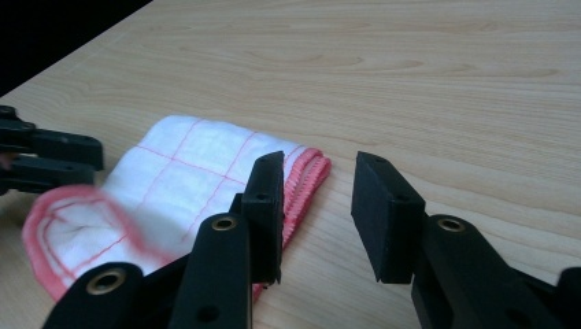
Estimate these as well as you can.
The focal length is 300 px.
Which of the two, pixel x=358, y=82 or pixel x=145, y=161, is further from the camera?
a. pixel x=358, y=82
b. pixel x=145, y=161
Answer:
a. pixel x=358, y=82
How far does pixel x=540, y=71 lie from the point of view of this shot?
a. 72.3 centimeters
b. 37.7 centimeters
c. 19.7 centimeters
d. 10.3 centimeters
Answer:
c. 19.7 centimeters
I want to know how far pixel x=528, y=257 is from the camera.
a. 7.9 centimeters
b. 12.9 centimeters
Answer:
b. 12.9 centimeters
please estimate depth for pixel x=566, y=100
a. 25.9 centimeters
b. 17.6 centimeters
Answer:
b. 17.6 centimeters
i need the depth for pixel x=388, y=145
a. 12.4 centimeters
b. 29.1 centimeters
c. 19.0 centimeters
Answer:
c. 19.0 centimeters
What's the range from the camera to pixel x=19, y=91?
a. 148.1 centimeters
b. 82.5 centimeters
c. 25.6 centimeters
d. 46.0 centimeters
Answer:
d. 46.0 centimeters
